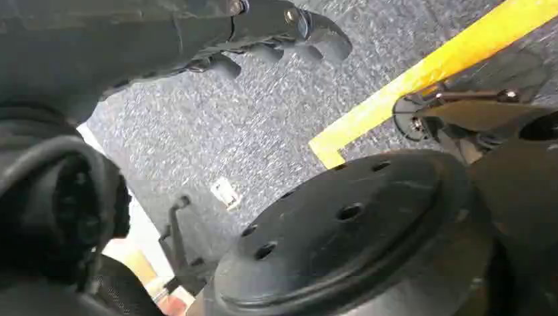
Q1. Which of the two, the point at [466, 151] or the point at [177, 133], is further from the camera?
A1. the point at [177, 133]

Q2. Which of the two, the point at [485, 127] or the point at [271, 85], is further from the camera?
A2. the point at [271, 85]

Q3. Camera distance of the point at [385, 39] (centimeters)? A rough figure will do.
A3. about 42 centimetres

